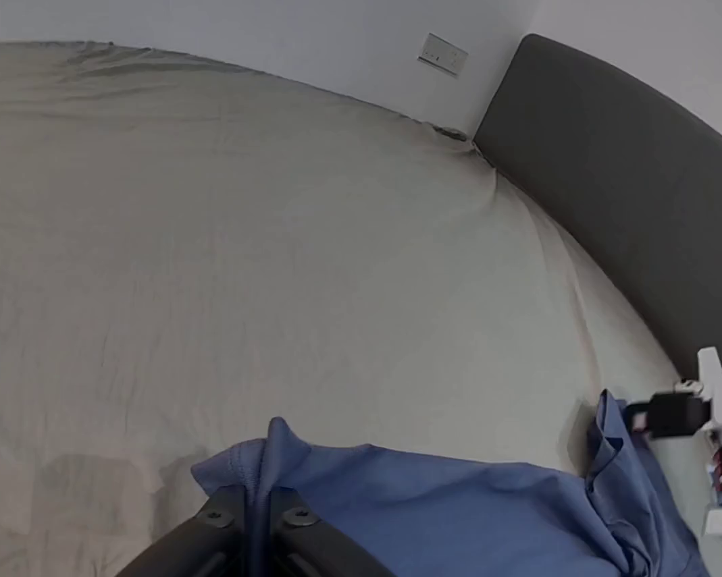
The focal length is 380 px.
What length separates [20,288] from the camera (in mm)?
176

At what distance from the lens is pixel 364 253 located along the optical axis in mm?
386

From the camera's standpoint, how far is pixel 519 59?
1.16 meters

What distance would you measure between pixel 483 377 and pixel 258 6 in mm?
1045

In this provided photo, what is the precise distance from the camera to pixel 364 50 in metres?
1.04

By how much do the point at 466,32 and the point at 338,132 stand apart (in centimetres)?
79.6

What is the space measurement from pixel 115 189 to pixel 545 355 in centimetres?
47.6

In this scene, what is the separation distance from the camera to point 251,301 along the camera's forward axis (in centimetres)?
26.4

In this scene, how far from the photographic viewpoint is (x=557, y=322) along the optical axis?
1.628 feet

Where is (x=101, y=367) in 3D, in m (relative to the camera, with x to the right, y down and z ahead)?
(-0.138, 0.042, 0.171)

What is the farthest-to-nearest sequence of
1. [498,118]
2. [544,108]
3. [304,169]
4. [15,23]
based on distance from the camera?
[498,118], [544,108], [15,23], [304,169]

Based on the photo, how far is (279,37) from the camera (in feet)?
3.04

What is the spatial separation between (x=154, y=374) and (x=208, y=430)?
0.146 feet

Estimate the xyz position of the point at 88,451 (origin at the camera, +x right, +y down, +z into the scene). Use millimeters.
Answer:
(-124, 77, 137)

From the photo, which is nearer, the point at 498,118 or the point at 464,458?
the point at 464,458

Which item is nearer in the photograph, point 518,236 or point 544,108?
point 518,236

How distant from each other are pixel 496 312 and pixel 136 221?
376 millimetres

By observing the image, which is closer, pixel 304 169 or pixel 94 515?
pixel 94 515

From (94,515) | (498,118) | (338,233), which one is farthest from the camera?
(498,118)

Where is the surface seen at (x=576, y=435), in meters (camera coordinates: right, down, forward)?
(0.220, 0.135, 0.332)

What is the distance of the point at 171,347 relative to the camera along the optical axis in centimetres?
20.4

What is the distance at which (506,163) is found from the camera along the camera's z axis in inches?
48.39

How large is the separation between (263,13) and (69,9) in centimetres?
51.9
